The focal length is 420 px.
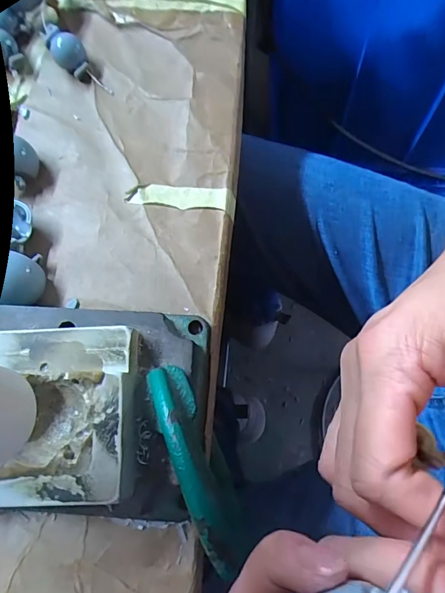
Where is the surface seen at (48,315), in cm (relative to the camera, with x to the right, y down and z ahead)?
(-9.7, 1.0, 23.3)

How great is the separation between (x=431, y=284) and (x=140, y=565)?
0.20 m

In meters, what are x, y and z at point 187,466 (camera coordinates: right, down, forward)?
(-0.015, 0.072, 0.177)

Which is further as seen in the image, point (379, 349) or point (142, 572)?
point (142, 572)

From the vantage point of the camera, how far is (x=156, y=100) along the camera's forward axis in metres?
0.31

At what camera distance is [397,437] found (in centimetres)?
12.7

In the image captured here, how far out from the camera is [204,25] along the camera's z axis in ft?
1.07

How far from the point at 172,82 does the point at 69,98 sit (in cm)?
7.9

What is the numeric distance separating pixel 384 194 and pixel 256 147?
122 millimetres

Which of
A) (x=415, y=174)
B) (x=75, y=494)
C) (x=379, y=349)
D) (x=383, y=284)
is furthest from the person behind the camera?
(x=415, y=174)

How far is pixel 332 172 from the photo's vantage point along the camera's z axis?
36.9 centimetres

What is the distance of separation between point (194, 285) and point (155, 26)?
219 mm

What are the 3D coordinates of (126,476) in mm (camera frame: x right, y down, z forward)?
(-47, 88, 203)

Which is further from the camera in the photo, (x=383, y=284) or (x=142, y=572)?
(x=383, y=284)

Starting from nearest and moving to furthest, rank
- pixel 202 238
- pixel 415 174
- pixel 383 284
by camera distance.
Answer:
pixel 202 238 → pixel 383 284 → pixel 415 174

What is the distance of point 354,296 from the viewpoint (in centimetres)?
38.5

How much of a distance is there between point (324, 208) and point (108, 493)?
0.28 meters

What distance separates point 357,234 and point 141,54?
0.748ft

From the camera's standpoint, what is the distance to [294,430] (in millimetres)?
894

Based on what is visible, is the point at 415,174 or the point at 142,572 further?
the point at 415,174

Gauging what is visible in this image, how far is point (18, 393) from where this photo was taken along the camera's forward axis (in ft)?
0.45

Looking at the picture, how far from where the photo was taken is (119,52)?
32.3 centimetres

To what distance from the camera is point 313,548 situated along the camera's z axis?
125 mm
